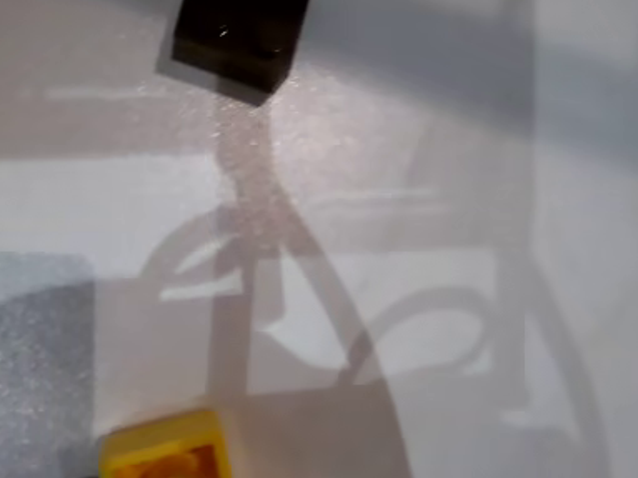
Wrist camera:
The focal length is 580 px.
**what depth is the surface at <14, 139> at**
9.0 centimeters

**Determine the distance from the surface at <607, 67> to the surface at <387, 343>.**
6.8 centimeters

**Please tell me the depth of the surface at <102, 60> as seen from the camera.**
9.3 centimeters

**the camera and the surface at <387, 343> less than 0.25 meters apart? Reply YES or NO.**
YES

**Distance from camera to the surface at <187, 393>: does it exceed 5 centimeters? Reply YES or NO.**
YES

